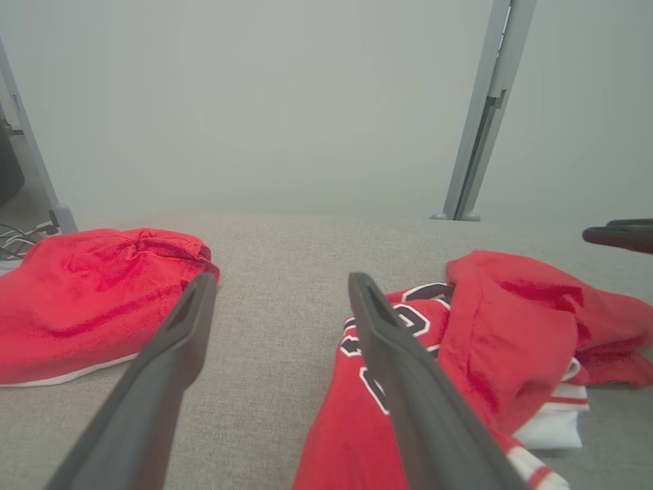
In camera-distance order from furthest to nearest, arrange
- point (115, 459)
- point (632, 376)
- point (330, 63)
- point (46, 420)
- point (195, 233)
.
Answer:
point (330, 63) > point (195, 233) > point (632, 376) > point (46, 420) > point (115, 459)

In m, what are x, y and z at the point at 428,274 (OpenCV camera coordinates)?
(0.101, 0.030, 0.349)

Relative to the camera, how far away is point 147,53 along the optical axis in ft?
2.07

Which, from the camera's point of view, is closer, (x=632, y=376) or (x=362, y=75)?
(x=632, y=376)

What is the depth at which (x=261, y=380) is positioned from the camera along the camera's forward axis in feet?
0.76

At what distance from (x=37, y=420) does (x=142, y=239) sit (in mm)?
170

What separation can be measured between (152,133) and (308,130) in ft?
1.14

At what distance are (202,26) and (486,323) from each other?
27.55 inches

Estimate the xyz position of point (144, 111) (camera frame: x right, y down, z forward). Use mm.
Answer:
(-389, -287, 684)

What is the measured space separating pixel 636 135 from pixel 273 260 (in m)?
0.81

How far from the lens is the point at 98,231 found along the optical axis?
13.50 inches

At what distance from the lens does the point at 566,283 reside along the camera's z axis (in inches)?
9.52

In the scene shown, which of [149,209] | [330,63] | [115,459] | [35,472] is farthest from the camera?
[149,209]

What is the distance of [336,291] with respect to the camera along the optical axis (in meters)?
0.32

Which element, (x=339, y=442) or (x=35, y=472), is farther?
(x=35, y=472)

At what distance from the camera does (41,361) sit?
0.683 ft

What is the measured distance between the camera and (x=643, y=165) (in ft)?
2.47

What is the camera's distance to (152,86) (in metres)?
0.66

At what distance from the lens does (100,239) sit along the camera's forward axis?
0.31 metres

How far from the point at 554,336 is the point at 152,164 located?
0.80 metres

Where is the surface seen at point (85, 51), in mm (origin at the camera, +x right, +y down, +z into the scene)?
(-483, -392, 622)

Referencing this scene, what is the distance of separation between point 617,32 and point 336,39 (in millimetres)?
499

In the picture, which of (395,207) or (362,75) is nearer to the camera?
(362,75)
